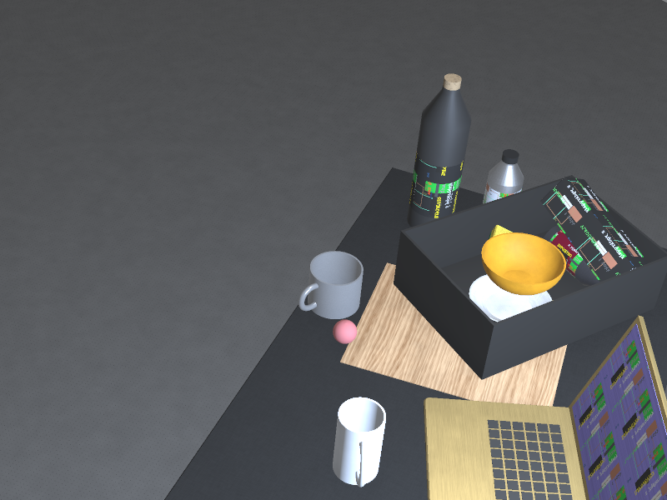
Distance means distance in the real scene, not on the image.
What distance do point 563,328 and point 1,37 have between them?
3.137 meters

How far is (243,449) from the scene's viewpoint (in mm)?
1574

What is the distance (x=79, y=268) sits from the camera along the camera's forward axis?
319.2cm

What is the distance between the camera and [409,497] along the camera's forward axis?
152.8cm

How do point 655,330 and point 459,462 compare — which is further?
point 655,330

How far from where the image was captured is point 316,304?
1797 mm

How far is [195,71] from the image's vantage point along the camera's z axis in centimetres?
412.3

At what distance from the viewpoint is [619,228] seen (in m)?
1.847

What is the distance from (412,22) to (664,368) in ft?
9.943

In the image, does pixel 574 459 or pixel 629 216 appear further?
pixel 629 216

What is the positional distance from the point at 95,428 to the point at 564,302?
1.455m

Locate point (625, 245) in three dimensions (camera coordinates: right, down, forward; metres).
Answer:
(0.496, -0.008, 1.813)

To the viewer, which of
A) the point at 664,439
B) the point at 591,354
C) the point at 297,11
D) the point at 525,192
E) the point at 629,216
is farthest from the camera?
the point at 297,11

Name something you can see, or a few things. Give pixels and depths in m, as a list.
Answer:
- bottle (439, 154): 1.886 m
- mug (333, 295): 1.770 m

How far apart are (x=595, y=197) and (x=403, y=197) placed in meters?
0.385

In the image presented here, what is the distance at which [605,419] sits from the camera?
1.544 m

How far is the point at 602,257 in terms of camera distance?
5.928ft

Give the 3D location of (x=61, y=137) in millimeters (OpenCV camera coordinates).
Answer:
(-947, -393, 3716)
